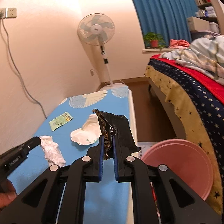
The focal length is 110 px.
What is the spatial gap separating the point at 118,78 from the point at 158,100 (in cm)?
77.2

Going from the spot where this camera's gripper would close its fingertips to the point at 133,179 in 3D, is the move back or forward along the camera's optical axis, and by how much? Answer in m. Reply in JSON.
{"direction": "back", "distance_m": 0.068}

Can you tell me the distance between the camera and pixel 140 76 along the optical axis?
156.2cm

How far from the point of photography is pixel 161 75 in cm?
66.1

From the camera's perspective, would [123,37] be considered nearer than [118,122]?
No

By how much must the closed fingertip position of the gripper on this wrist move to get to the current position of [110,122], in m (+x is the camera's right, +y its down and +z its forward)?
(0.002, -0.024, 0.006)

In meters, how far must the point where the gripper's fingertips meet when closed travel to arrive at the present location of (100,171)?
0.061

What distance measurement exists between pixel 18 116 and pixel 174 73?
0.782 metres

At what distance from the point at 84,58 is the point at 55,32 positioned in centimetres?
57.6

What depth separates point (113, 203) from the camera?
16.2cm

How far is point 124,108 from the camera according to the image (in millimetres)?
442

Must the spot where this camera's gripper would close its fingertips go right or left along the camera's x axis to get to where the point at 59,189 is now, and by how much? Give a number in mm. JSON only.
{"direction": "left", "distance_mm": 33}

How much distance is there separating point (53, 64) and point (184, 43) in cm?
184.3

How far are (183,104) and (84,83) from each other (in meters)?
0.981

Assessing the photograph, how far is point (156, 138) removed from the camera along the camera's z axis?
0.704 meters

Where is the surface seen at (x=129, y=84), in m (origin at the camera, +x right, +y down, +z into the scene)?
(0.277, -0.418, 1.572)

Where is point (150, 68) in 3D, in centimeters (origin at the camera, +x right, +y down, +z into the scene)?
(39.7, -44.3, 97.1)

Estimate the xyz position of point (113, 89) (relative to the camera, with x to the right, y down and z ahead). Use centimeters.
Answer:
(0.8, -13.5, 63.6)

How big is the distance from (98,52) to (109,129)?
157.9 cm

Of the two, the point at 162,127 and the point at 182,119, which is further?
the point at 162,127

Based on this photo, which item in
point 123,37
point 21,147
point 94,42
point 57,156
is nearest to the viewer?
point 21,147

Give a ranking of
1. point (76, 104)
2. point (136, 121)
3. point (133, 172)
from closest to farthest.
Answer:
point (133, 172), point (76, 104), point (136, 121)

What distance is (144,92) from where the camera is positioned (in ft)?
4.240

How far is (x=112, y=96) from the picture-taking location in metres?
0.576

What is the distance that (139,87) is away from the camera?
1.450 m

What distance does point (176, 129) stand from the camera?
501 millimetres

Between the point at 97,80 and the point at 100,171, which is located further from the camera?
the point at 97,80
